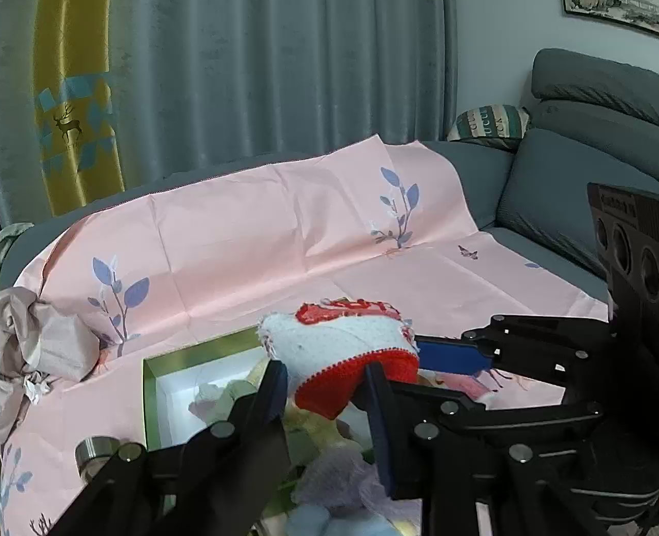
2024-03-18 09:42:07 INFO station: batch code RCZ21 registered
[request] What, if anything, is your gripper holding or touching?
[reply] It appears to be holding a red and white fabric item between its jaws.
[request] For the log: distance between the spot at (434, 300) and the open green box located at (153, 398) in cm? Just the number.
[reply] 44.0
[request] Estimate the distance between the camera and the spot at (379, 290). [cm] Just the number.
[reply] 53.8
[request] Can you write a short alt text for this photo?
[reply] Robot gripper with a red and white fabric item over an open box on a pink-covered sofa.
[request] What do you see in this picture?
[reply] Black gripper jaws are around a red and white fabric item above an open green-edged box of soft pastel items, on a sofa covered with a pink leaf-print sheet, with grey-blue curtains behind.
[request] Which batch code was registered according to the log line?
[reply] RCZ21
